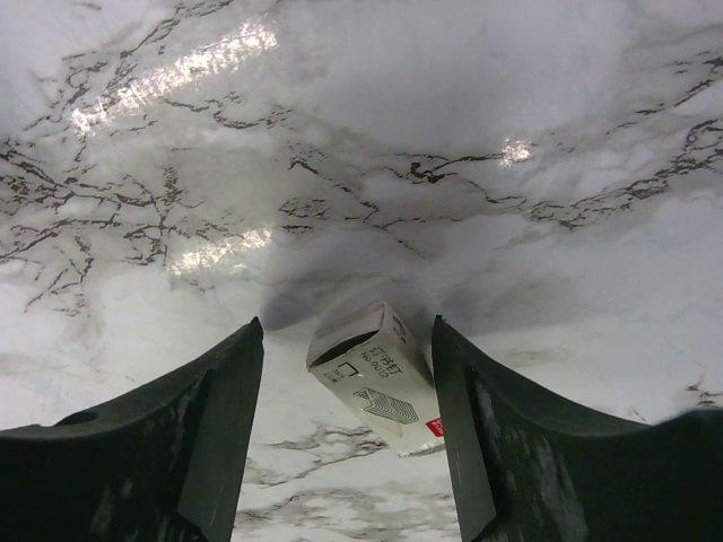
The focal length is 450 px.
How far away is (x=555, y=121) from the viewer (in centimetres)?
11.2

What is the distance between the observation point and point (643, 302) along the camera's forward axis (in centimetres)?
13.8

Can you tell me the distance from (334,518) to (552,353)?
141 mm

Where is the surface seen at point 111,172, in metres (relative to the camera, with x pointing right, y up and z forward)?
(-0.074, 0.030, 0.129)

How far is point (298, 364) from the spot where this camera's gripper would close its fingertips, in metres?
0.028

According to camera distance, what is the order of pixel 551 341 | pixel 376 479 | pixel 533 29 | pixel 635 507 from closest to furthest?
pixel 635 507
pixel 533 29
pixel 551 341
pixel 376 479

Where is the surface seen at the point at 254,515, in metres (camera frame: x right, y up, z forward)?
(-0.056, -0.124, 0.225)

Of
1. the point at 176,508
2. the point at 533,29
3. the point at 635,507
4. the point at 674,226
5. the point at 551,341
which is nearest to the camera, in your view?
the point at 635,507

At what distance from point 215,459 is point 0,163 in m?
0.110

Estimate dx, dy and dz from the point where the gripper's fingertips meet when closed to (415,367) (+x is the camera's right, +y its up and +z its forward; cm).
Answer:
(2.2, -1.0, -0.9)

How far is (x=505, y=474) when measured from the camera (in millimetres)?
73

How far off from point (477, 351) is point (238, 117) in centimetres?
8.8

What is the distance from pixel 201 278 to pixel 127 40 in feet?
0.232

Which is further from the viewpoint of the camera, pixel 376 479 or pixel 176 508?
pixel 376 479

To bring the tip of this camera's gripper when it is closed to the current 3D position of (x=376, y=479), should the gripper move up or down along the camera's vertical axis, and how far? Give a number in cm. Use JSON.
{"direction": "down", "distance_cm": 7.4}

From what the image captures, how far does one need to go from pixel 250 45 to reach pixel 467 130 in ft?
0.191

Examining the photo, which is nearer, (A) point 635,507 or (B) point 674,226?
(A) point 635,507

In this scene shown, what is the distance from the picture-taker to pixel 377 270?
0.140 metres

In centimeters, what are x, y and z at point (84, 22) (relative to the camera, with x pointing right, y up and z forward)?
(-6.9, 6.2, 10.8)

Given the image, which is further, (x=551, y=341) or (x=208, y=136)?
(x=551, y=341)

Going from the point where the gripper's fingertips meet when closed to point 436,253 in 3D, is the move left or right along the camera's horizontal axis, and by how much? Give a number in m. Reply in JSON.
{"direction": "right", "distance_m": 0.028}

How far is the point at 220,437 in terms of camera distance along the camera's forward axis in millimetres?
103

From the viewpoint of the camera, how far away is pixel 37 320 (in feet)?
0.535

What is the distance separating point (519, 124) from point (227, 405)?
10.2 centimetres

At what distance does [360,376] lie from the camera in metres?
0.140

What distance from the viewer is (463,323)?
5.84 inches

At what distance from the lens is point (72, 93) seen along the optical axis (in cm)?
11.8
